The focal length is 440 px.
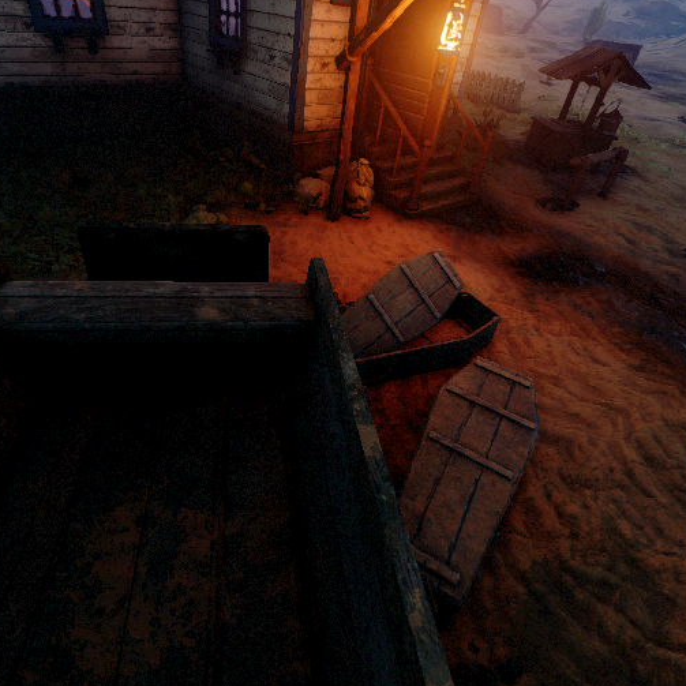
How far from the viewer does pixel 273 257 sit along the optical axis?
552 centimetres

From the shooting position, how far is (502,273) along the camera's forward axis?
5942 mm

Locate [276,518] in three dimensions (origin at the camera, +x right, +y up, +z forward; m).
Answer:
(-0.29, -0.74, 1.86)

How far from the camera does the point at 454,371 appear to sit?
4.23 meters

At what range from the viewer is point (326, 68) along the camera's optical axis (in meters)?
6.29

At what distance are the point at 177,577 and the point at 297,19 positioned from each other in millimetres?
6621

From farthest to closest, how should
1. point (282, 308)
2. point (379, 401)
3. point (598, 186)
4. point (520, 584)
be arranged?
point (598, 186) → point (379, 401) → point (520, 584) → point (282, 308)

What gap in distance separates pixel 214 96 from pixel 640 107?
20076 millimetres

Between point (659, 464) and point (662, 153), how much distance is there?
12581mm

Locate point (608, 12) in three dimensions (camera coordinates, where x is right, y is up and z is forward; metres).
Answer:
(33.35, 41.88, 55.96)

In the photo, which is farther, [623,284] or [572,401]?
[623,284]

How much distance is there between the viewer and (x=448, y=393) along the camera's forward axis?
3.44 m

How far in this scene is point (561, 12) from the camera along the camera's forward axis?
186 ft

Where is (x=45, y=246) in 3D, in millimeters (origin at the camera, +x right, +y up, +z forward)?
(-3560, 1162, 4879)

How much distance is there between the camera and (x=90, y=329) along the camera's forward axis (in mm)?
1826

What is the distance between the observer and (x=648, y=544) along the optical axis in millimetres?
3054

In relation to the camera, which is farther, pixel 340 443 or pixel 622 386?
pixel 622 386

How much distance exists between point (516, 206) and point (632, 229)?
74.1 inches

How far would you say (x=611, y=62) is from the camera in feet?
29.9

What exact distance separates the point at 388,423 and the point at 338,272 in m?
2.38

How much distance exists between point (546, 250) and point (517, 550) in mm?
4967

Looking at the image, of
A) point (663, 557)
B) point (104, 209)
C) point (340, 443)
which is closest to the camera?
point (340, 443)

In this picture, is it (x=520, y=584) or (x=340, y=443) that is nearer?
(x=340, y=443)
